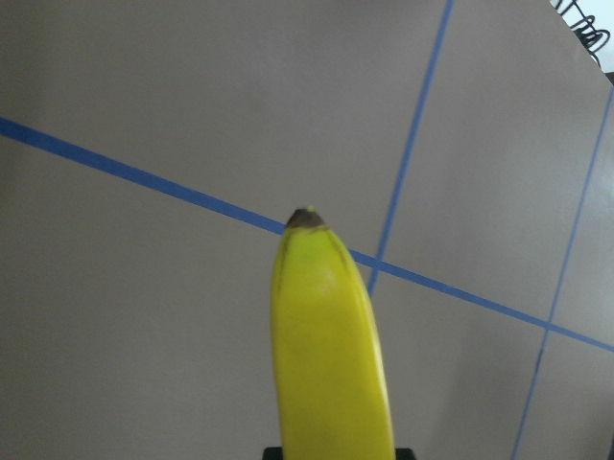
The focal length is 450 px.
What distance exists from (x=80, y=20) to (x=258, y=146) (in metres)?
0.144

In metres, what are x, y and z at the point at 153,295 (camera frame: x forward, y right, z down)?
(0.322, -0.110, 0.046)

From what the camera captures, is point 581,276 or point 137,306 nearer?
point 137,306

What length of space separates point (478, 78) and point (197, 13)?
1.036ft

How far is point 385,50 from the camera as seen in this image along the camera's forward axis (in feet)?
1.360

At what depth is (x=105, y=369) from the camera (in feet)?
1.012

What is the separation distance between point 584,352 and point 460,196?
1.278 ft

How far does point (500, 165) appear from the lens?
0.524 metres

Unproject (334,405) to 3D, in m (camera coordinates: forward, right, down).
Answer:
(0.133, 0.008, 0.052)

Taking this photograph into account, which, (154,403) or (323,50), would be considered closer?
(154,403)

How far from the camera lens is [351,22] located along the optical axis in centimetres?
39.1

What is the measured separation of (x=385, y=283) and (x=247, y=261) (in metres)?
0.154

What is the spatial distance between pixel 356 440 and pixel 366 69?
0.346m

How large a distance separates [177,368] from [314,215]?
226mm

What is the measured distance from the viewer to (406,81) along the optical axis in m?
0.432

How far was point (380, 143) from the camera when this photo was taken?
16.62 inches

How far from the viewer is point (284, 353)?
14.3cm

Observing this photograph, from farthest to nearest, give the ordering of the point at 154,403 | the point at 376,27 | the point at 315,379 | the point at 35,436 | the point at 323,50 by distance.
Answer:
the point at 376,27 > the point at 323,50 > the point at 154,403 > the point at 35,436 > the point at 315,379

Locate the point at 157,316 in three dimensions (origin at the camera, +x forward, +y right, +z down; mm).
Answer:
(325, -109, 62)

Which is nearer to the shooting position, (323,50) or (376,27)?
(323,50)

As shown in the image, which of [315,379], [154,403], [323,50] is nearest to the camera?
[315,379]

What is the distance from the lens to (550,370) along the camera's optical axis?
2.064 feet

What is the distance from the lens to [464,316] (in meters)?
0.516
